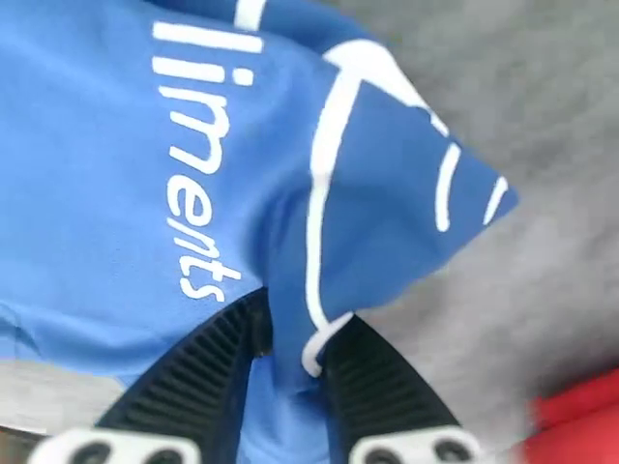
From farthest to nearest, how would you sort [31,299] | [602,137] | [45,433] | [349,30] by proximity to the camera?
[45,433] > [31,299] > [602,137] > [349,30]

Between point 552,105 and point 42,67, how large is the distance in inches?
5.21

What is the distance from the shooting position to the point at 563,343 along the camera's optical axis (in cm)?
18.0

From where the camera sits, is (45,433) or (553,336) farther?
(45,433)

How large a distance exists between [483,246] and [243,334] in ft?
0.288

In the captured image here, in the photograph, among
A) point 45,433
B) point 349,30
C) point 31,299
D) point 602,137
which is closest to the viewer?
point 349,30

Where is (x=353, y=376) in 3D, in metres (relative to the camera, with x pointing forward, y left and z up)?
(0.097, -0.008, -0.032)

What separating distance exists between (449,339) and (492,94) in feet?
0.343

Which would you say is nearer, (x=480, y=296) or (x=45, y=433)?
(x=480, y=296)

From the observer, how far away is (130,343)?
178mm

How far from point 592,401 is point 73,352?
0.680 ft

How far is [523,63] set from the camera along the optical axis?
111 mm

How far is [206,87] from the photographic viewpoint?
10.9 cm

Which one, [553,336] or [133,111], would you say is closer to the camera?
[133,111]

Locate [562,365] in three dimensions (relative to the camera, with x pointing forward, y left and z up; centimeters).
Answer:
(18.9, -10.5, -5.8)

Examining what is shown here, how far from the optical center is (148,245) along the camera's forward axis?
14.4 cm

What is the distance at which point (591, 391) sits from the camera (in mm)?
172

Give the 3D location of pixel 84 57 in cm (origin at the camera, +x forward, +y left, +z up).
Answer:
(10.6, 5.7, 4.3)

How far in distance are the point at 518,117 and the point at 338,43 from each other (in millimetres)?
55

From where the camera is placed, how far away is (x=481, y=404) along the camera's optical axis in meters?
0.211

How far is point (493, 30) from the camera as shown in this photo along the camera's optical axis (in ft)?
0.350

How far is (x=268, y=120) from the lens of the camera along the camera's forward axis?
11.2cm
